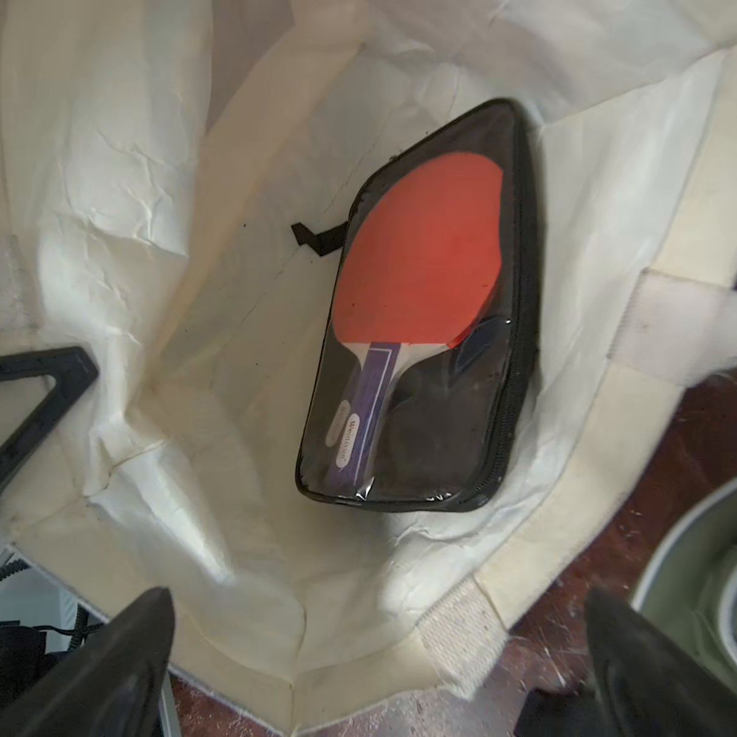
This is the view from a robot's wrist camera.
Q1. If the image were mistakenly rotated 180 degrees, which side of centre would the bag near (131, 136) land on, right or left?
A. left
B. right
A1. B. right

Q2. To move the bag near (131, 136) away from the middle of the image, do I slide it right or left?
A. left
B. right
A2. A. left

